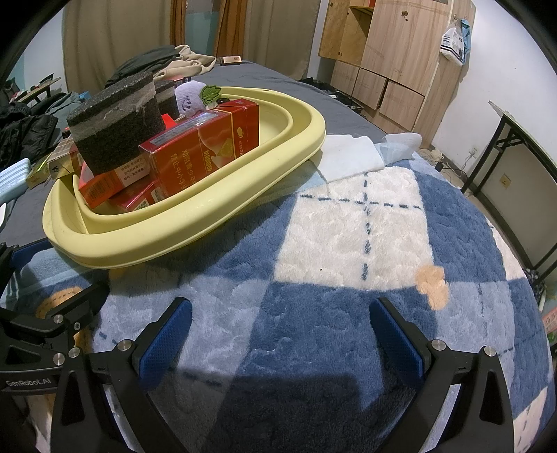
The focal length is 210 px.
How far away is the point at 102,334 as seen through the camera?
0.333 ft

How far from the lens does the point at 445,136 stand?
124.7cm

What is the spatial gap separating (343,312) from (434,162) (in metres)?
1.76

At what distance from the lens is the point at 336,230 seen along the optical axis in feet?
0.53

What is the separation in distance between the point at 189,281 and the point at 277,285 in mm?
57

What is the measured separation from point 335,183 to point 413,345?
15.1 centimetres

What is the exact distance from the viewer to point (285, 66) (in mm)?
1518

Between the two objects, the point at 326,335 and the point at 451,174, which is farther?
the point at 451,174

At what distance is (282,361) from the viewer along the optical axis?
0.11 m

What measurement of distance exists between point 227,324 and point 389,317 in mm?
91

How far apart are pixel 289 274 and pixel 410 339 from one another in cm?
8.4

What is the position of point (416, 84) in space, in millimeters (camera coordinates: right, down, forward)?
(1014, -1152, 999)

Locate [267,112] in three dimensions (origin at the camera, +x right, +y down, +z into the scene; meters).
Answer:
(-0.011, -0.161, 0.234)

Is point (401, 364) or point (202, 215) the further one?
point (202, 215)

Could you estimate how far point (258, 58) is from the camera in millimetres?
1382

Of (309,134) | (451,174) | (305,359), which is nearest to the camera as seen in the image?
(305,359)

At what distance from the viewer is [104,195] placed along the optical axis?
0.13 meters

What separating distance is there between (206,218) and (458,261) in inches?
8.21

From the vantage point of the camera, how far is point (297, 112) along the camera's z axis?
209mm

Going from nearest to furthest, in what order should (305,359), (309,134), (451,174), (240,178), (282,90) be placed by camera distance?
(305,359), (240,178), (309,134), (282,90), (451,174)

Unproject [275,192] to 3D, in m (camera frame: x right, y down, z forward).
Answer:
(0.000, -0.042, 0.177)

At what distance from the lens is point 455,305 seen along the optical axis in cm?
12.3

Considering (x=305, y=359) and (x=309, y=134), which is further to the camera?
(x=309, y=134)
